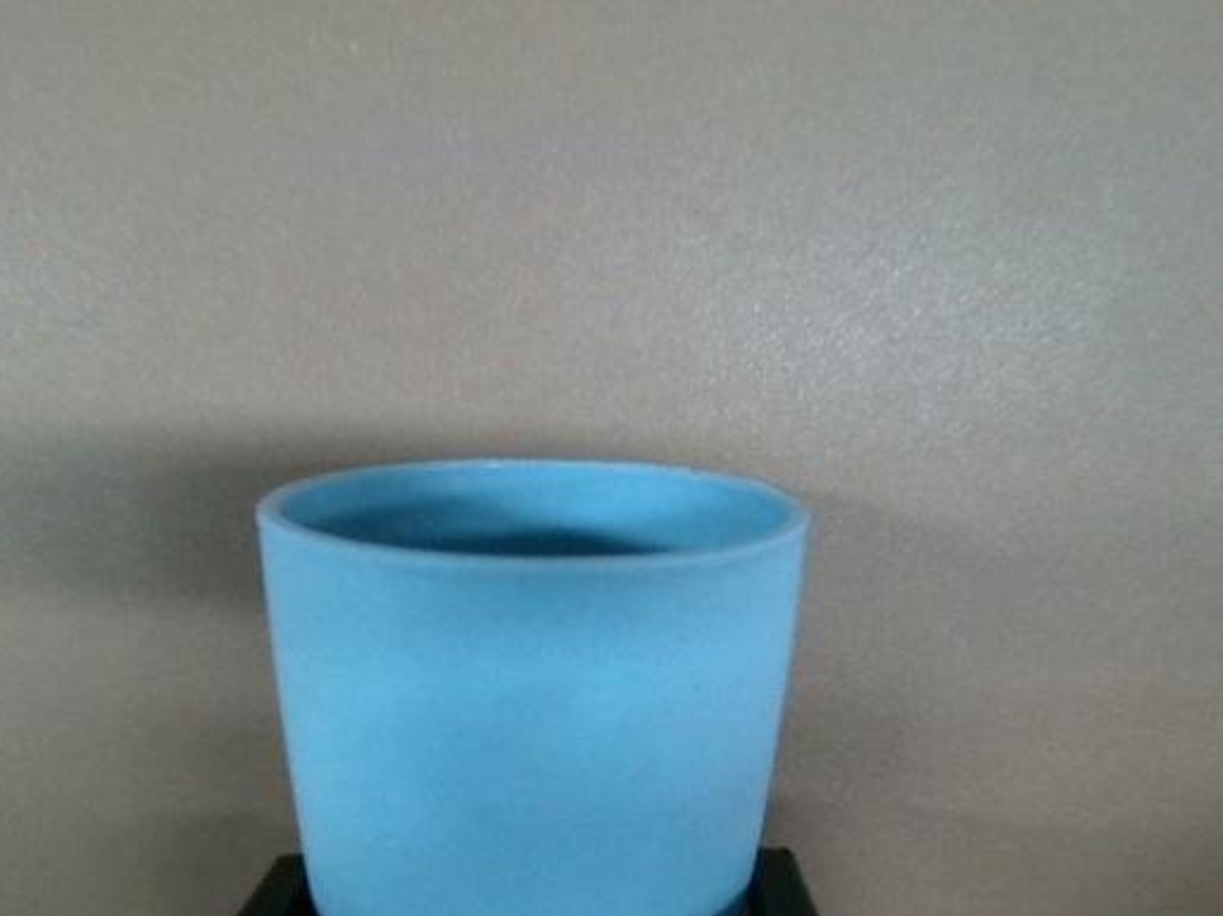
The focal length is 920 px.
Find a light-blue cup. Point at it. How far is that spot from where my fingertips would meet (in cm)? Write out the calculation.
Where the fingertips would meet: at (540, 910), depth ≈ 16.4 cm
Light-blue cup: at (534, 653), depth ≈ 10.7 cm
Ahead = object depth - fingertip depth = 10.7 - 16.4 = -5.7 cm
Right of the fingertips ≈ 0.3 cm
Down from the fingertips ≈ -5.1 cm
Distance = √(ahead² + right² + down²) = √((-5.7)² + 0.3² + (-5.1)²) = 7.7 cm
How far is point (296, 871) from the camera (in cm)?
14.8
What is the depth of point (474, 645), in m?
0.11
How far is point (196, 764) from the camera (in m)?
0.17
